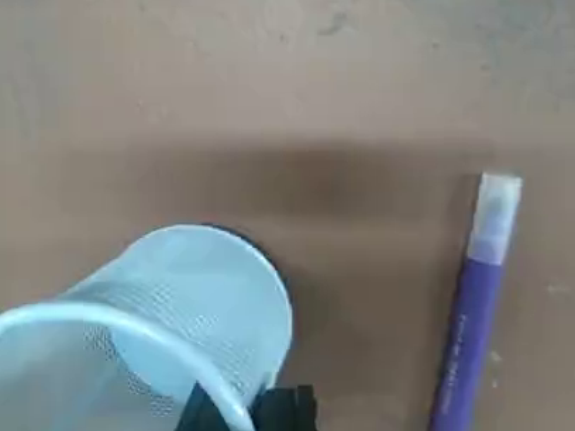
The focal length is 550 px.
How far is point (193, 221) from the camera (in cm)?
22.9
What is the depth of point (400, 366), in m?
0.244
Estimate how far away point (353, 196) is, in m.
0.224
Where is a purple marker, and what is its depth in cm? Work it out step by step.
Location: (470, 323)
Endpoints: (452, 314), (492, 323)
Size in the image = √((492 − 452)² + (323 − 314)²) = 41 px
True size ≈ 1.7 cm
Depth = focal length × true size ÷ size in the image = 550 × 1.7 ÷ 41 = 22.8 cm
